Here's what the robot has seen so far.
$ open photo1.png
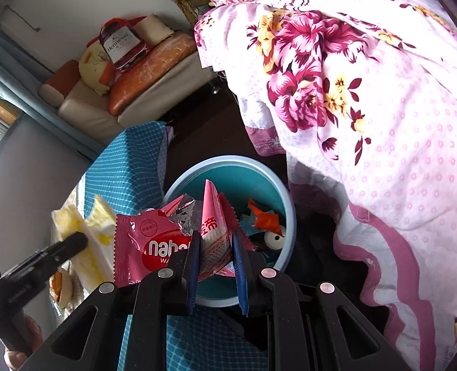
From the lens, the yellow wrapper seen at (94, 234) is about 15.2 cm away.
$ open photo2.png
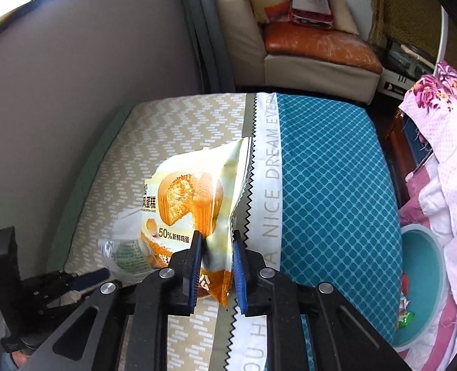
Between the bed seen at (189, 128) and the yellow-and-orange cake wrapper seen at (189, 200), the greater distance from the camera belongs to the bed.
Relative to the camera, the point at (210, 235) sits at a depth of 11.9 cm.
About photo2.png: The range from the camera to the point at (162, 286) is 6.8 cm.
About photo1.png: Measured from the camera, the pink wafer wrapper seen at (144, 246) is 12.1 cm away.
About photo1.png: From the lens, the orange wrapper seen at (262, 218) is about 36.3 cm away.
